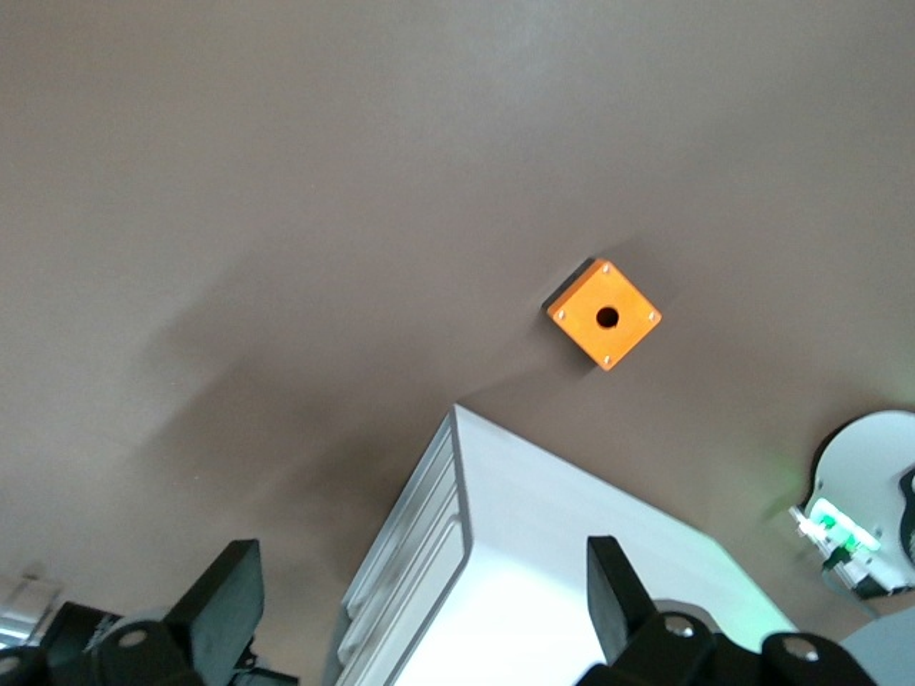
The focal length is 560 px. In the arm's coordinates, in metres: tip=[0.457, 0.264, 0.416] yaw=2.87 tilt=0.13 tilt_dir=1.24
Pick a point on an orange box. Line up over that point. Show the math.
Orange box: at (598, 307)
Where the gripper would land: (449, 304)
Offset right in the image ~ 0.138 m
Offset up in the image ~ 0.006 m
Image right, in the arm's axes = (cos(yaw), sin(yaw)) = (cos(2.87), sin(2.87)) = (-0.963, 0.268)
Image up, in the arm's axes = (-sin(yaw), cos(yaw)) = (-0.268, -0.963)
Move = offset right * image right + offset up * image up = 0.138 * (-0.963, 0.268) + 0.006 * (-0.268, -0.963) = (-0.135, 0.031) m
Target = tip + move = (0.457, 0.264) + (-0.135, 0.031) = (0.322, 0.295) m
Distance to move = sqrt((-0.135)**2 + 0.031**2) = 0.139 m
Lined up before moving (within 0.02 m)? 0.139 >= 0.02, so no
